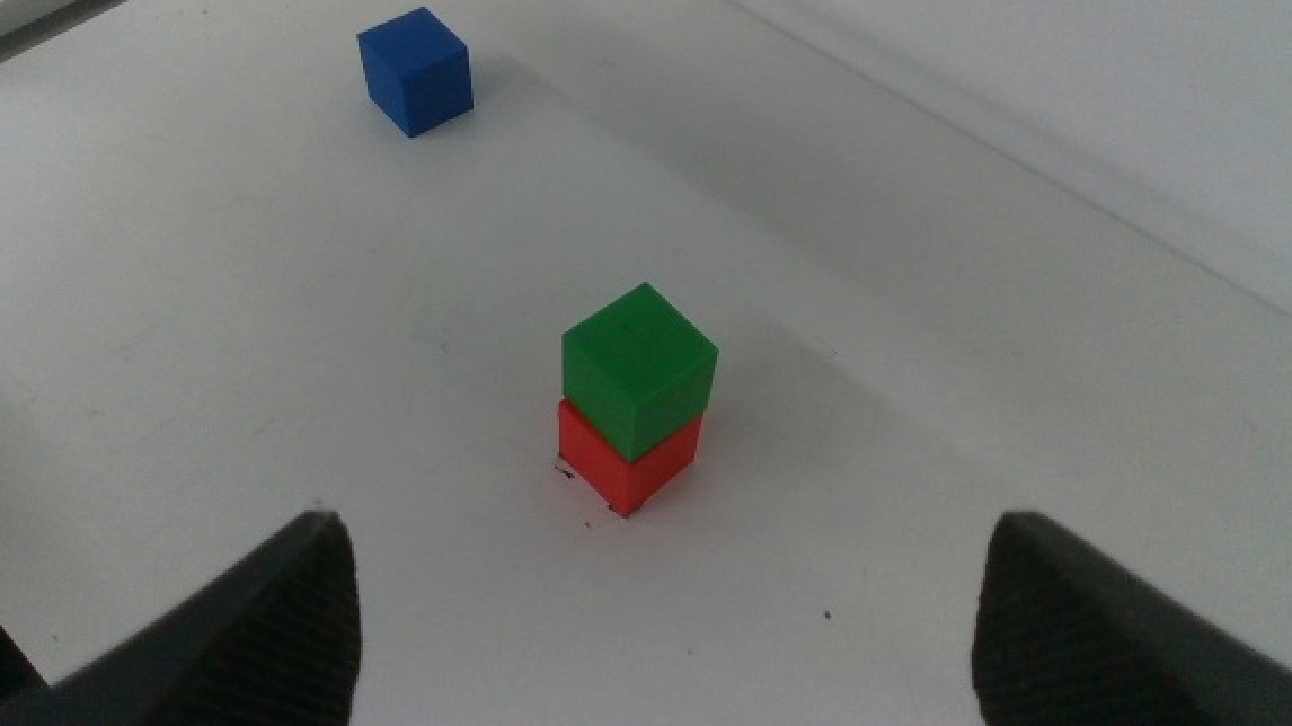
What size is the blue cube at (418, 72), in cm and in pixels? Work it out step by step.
Physical size ≈ 6.8 cm
Endpoints: (392, 18), (441, 120)
Apparent size = √((441 − 392)² + (120 − 18)²) = 113 px
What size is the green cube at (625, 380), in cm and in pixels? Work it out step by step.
Physical size ≈ 6.6 cm
Endpoints: (587, 416), (689, 320)
Apparent size = √((689 − 587)² + (416 − 320)²) = 140 px
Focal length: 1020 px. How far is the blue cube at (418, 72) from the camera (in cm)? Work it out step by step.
Depth = focal length × physical size / apparent size = 1020 × 6.8 / 113 = 61.4 cm
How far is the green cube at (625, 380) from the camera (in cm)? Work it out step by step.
Depth = focal length × physical size / apparent size = 1020 × 6.6 / 140 = 48.1 cm
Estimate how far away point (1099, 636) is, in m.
0.093
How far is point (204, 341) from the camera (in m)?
0.560
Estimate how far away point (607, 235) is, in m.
0.615
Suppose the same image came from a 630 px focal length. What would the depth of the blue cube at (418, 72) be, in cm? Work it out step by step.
Depth = focal length × physical size / apparent size = 630 × 6.8 / 113 = 37.9 cm
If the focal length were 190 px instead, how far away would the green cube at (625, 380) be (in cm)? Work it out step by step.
Depth = focal length × physical size / apparent size = 190 × 6.6 / 140 = 9.0 cm
